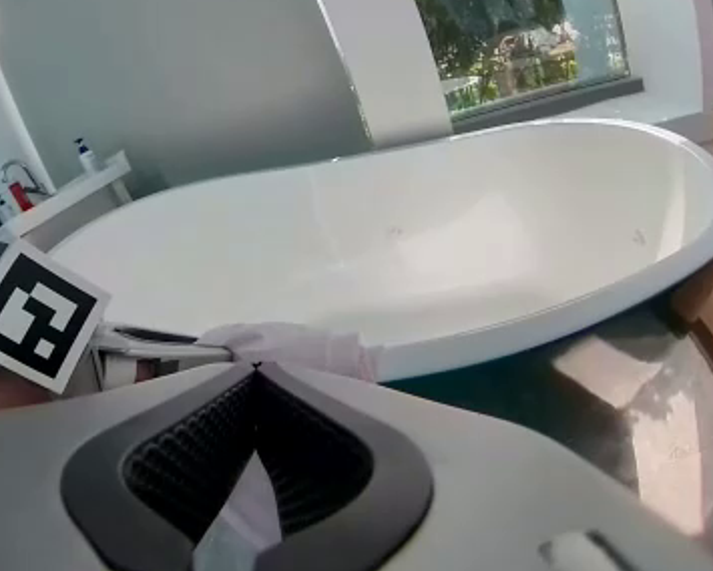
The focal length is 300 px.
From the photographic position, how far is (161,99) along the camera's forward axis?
770 millimetres

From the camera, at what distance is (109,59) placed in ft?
2.13

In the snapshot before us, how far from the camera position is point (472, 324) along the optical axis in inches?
31.31

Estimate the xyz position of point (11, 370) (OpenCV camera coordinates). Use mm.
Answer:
(-167, 57, 93)

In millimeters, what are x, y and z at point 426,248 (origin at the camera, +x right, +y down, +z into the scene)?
(186, -94, 822)

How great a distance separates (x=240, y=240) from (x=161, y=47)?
0.73 metres

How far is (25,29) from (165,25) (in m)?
0.83

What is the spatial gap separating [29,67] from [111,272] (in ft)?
4.01

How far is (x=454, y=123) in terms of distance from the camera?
95.6 cm

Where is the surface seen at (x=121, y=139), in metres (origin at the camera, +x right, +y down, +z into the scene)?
(-0.906, -0.554, 0.856)

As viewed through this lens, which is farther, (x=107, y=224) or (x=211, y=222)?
(x=211, y=222)

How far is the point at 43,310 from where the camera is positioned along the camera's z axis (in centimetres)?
10.5

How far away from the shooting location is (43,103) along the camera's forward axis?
0.71 metres

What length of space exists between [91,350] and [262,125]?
0.91 meters

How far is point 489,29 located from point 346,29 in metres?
0.59

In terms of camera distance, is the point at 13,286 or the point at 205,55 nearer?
the point at 13,286

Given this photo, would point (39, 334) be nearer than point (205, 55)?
Yes

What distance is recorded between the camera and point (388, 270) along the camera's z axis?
867 mm

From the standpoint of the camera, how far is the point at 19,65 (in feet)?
1.87

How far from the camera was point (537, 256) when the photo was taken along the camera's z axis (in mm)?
758

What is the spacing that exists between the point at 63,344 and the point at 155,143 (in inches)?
43.75
